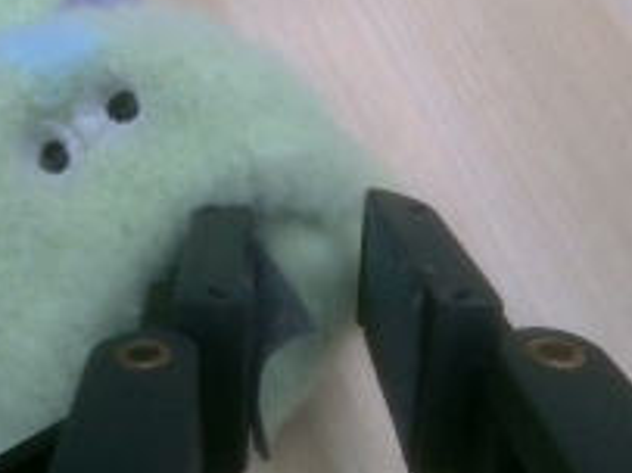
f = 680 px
- Range to the toy at (23,213) in centimeters? Reply in plain English.
- Approximately 9.0 cm.
- Pixel (452,256) or pixel (624,188), farther from camera? Reply in plain English.
- It would be pixel (624,188).
- I'm trying to figure out if pixel (527,157) or pixel (197,312) is closer to the camera. Which? Reply in plain English.
- Pixel (197,312) is in front.
- What is the distance between the camera and pixel (66,287) in centimeters? Reply in plain English.
- 8.9 cm.
- Checking: how far is pixel (26,381) from my camera right now in centimeters? Reply in plain English.
- Approximately 8.7 cm.
- Estimate how far from the lens pixel (200,88) is. Measure in centimeters. Reply in plain English.
- Roughly 9.0 cm from the viewpoint.
- Estimate the distance that separates pixel (197,312) and the toy at (23,213). Measure in centimeters. Reply in plain English.
- My estimate is 3.6 cm.
